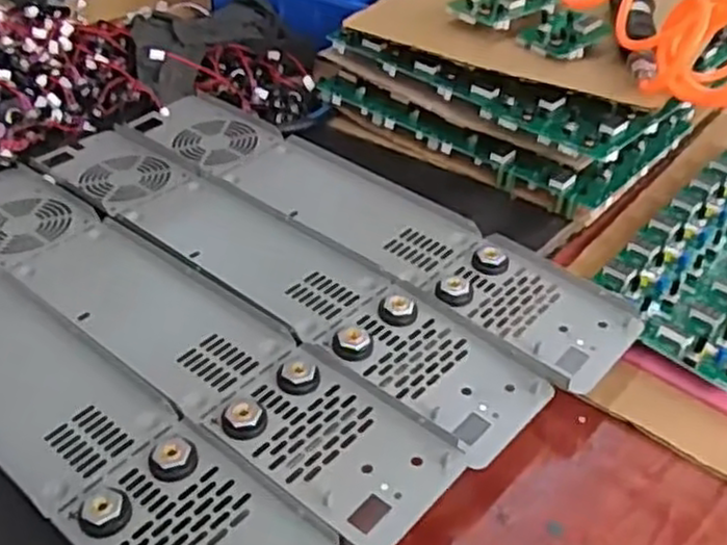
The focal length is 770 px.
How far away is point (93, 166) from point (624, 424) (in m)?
0.551

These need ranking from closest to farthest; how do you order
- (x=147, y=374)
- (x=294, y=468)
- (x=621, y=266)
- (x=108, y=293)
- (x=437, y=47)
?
(x=294, y=468), (x=147, y=374), (x=108, y=293), (x=621, y=266), (x=437, y=47)

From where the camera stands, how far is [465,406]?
1.753 ft

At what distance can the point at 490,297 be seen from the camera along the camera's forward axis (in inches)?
24.18

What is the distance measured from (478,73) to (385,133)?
119 millimetres

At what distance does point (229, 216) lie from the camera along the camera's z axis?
0.694m

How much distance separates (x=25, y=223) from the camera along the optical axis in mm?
696

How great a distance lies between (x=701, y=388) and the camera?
1.899 feet

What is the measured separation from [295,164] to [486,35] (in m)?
0.230

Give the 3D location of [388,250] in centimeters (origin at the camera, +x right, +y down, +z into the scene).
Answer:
(2.1, -1.9, 66.0)

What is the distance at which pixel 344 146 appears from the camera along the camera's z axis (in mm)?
806

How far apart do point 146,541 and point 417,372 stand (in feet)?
0.710

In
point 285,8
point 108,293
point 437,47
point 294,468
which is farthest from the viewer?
point 285,8

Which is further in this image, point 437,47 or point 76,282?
point 437,47

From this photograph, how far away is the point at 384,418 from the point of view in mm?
514

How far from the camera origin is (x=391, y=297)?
0.596 meters

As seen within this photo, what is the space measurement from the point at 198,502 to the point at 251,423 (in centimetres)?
6.2

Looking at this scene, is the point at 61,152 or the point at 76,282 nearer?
the point at 76,282

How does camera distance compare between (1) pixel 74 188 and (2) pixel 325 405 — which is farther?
(1) pixel 74 188

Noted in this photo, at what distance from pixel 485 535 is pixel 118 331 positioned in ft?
1.000

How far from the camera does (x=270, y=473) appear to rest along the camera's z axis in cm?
47.8

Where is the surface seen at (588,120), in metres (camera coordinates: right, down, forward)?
(0.202, -0.137, 0.696)

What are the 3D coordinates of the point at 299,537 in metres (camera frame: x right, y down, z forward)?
(-0.037, 0.152, 0.439)
